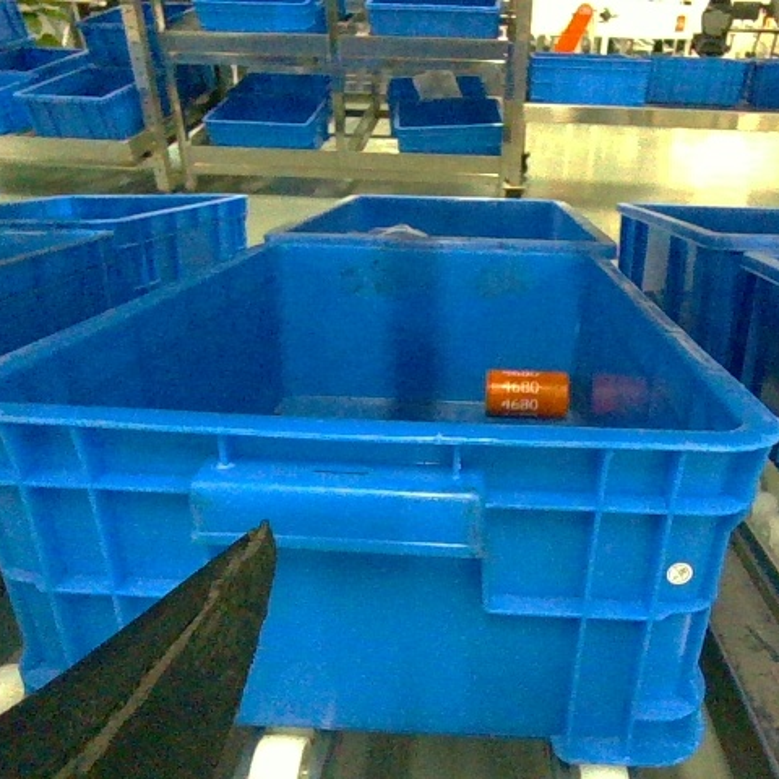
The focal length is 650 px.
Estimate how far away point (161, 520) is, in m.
0.25
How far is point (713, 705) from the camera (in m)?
0.32
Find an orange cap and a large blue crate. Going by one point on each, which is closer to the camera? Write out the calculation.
Orange cap: at (518, 393), depth ≈ 60.8 cm
Large blue crate: at (518, 572), depth ≈ 25.2 cm
Depths: 25.2 < 60.8
Closer to the camera: large blue crate
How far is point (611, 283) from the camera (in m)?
0.51
